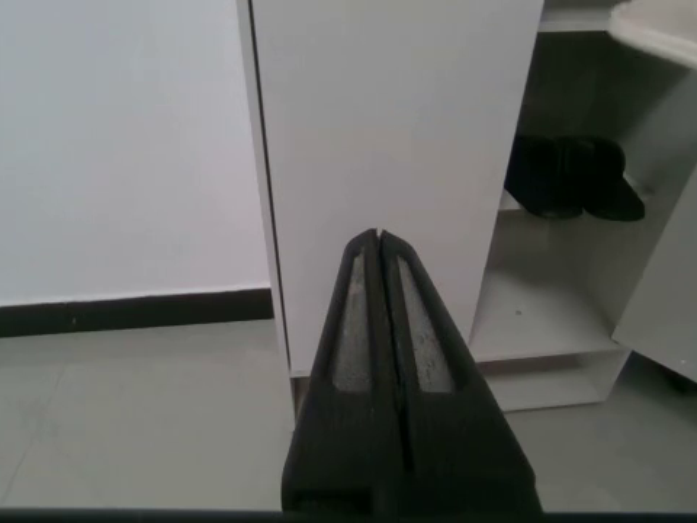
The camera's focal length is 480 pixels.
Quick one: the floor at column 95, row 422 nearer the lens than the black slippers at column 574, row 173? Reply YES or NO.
NO
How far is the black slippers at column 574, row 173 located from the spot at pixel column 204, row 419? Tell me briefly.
They're about 65.7 centimeters apart.
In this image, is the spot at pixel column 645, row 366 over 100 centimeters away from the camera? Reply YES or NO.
NO
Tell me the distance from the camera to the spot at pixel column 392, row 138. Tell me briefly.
About 44.1 centimeters.
